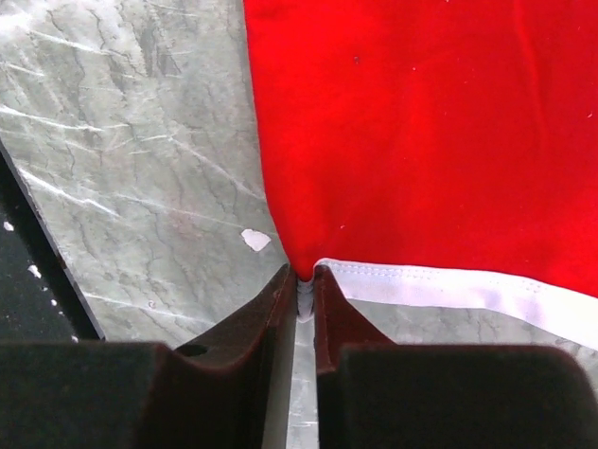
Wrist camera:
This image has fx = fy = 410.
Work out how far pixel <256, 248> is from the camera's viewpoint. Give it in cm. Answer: Around 14.8 cm.
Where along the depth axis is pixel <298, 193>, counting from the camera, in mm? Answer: 130 mm.
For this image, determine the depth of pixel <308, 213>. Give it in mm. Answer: Approximately 134 mm.
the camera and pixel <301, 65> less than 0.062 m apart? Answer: no
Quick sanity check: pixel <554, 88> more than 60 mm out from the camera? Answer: yes
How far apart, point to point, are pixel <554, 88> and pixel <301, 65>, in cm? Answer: About 6.9 cm, straight-line.
